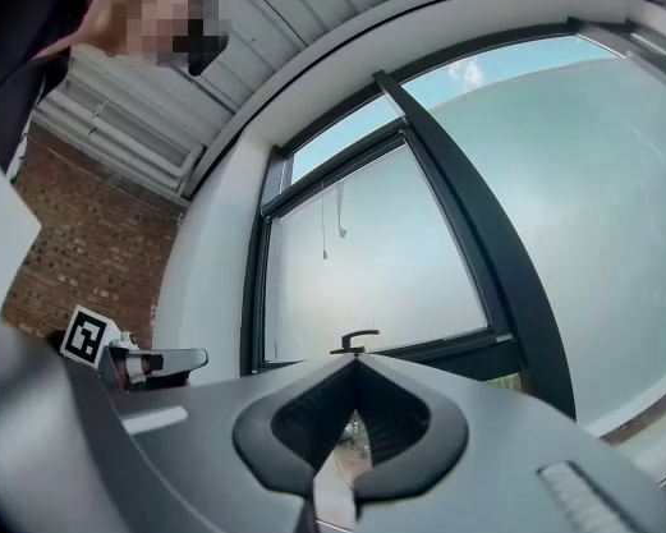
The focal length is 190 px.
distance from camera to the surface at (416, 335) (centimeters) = 45.1
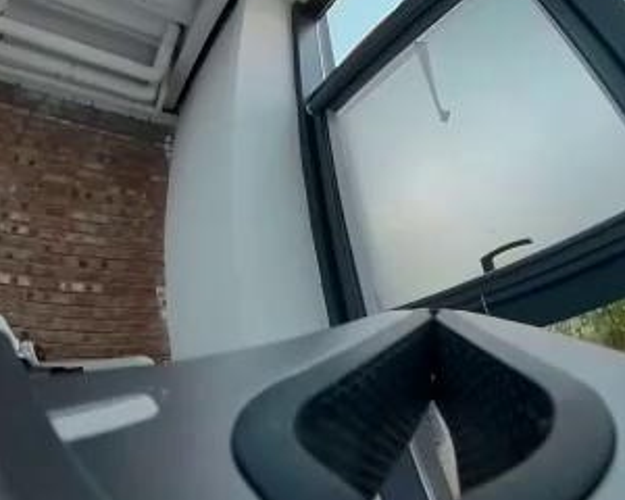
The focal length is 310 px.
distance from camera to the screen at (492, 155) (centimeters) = 57.2
